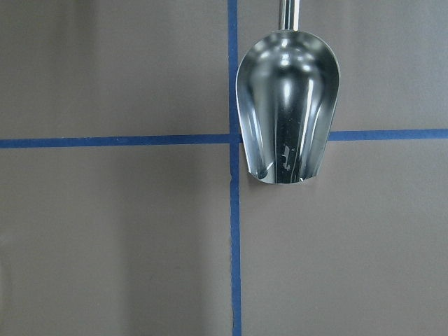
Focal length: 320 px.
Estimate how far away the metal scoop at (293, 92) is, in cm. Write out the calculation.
True span ≈ 9.5 cm
Edge pixels: (236, 92), (337, 92)
Span in pixels = 337 - 236 = 101 px
Depth = focal length · true span / span in pixels = 320 · 9.5 / 101 = 30.1 cm
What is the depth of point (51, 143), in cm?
35.8
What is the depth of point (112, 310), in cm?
35.5
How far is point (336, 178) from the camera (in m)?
0.342
